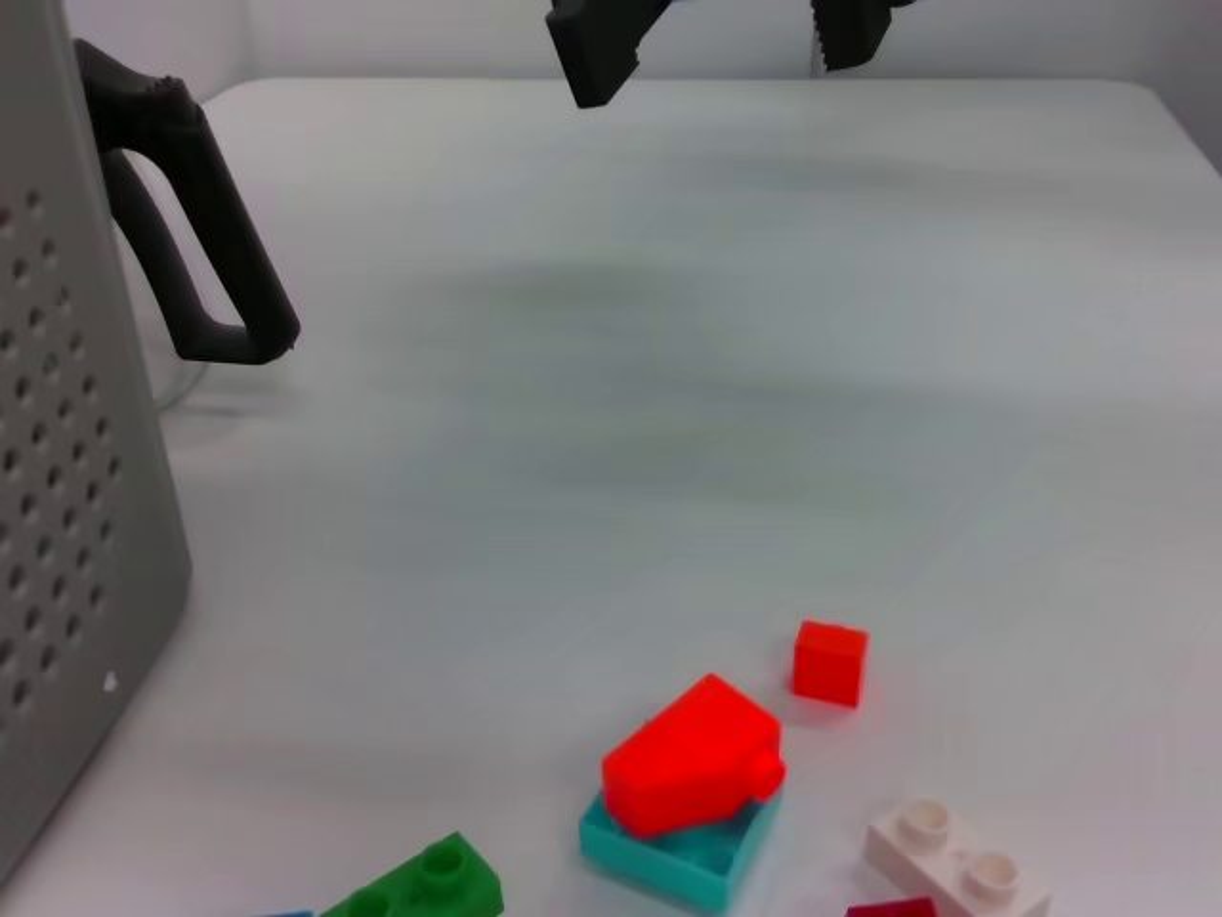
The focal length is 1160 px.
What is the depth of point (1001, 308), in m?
0.45
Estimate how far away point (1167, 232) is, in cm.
50.2
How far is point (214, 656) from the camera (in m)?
0.29
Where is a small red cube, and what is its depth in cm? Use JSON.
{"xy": [831, 661], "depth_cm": 26.6}
